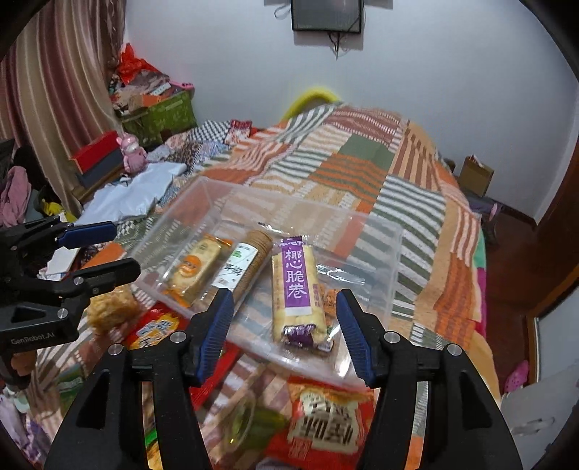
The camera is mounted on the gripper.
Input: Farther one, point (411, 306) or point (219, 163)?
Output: It's point (219, 163).
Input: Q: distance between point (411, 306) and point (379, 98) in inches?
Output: ~52.6 in
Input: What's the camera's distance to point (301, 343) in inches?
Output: That's 6.8 in.
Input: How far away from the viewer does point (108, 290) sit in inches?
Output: I'd say 4.3 in.
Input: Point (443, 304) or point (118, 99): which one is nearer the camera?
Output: Point (443, 304), it seems.
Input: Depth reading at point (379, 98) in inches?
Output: Around 42.6 in.
